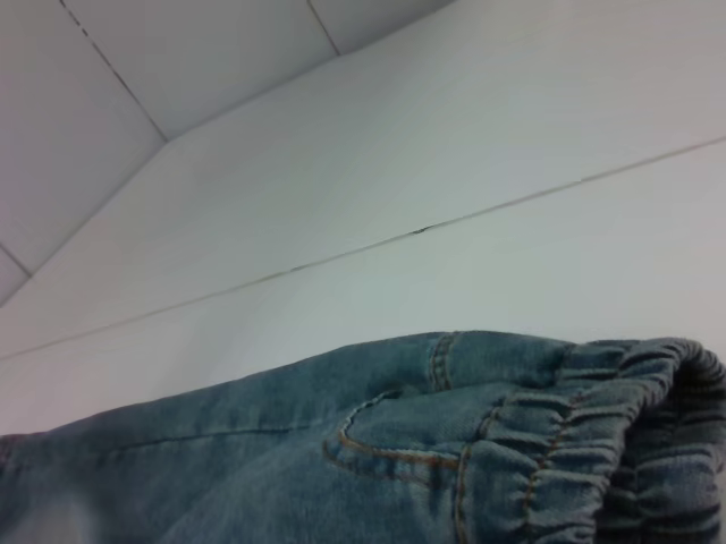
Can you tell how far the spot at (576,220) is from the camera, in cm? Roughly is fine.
Approximately 39 cm.

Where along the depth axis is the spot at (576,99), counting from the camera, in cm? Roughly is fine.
Approximately 51 cm.

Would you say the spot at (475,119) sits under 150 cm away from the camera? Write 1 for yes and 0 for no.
1

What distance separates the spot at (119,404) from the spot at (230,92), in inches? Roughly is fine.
Approximately 28 in.

